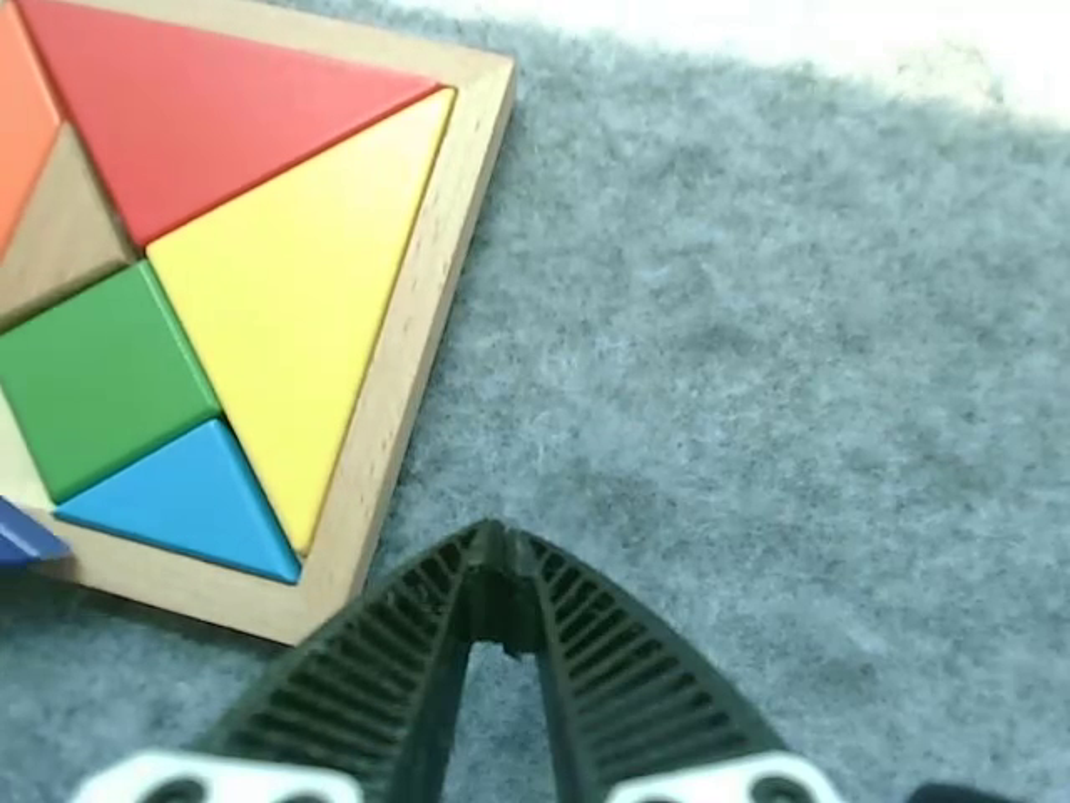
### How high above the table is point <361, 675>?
4.5 cm

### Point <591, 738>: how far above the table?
5.2 cm

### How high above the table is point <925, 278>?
0.0 cm

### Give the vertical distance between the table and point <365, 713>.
4.9 cm

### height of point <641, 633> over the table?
3.7 cm

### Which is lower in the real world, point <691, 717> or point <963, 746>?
point <963, 746>

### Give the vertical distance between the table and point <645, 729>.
5.1 cm

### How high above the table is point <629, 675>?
4.4 cm

